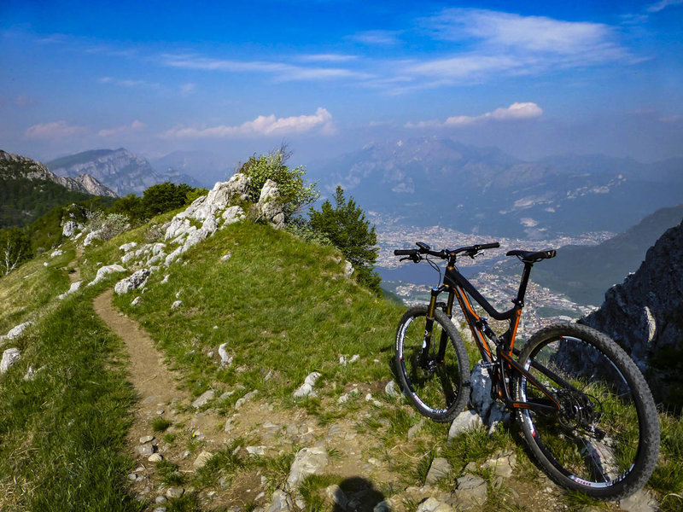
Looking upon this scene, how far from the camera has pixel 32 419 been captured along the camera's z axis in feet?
25.4

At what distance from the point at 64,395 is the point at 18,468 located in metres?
2.67

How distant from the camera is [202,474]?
560 centimetres

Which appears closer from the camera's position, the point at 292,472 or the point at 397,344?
the point at 292,472

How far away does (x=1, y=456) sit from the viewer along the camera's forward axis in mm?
6652

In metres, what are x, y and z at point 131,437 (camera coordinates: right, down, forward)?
(-4.27, 3.69, 6.98)

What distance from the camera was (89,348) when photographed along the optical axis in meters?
10.8

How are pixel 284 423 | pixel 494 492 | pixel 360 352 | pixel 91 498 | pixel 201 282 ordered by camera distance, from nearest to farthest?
1. pixel 494 492
2. pixel 91 498
3. pixel 284 423
4. pixel 360 352
5. pixel 201 282

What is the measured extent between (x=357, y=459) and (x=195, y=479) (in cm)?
266

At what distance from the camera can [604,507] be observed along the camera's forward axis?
11.8 feet

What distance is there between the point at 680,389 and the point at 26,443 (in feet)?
67.5

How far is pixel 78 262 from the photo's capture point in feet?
93.5

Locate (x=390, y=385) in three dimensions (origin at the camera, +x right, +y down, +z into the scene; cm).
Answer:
(98, 259, 687)

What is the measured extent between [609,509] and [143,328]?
1377cm

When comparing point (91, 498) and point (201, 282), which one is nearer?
point (91, 498)

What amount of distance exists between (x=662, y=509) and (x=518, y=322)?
2.15 m

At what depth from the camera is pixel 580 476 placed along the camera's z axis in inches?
156

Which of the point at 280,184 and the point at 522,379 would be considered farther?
the point at 280,184

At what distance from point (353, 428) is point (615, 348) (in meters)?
4.22

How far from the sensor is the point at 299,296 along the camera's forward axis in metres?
12.9

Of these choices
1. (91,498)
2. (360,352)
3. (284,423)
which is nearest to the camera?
(91,498)

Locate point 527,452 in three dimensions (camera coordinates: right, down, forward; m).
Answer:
(2.42, 2.56, 4.46)

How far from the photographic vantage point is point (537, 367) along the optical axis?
169 inches
